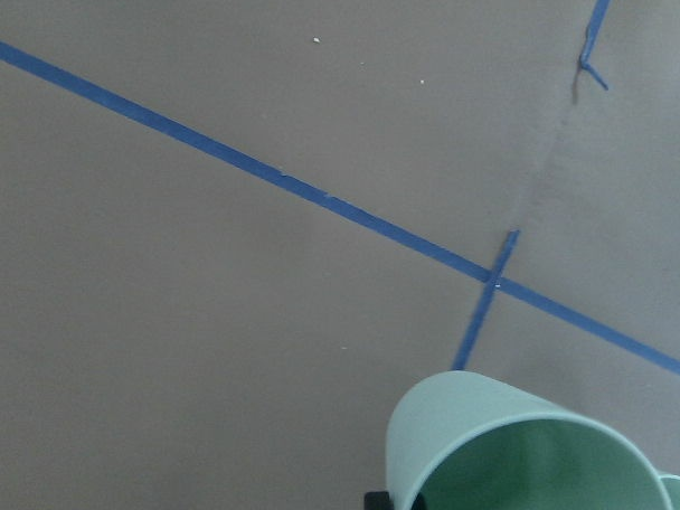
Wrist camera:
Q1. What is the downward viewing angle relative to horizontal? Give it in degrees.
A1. 76

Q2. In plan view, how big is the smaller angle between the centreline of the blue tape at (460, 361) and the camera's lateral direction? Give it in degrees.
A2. 66

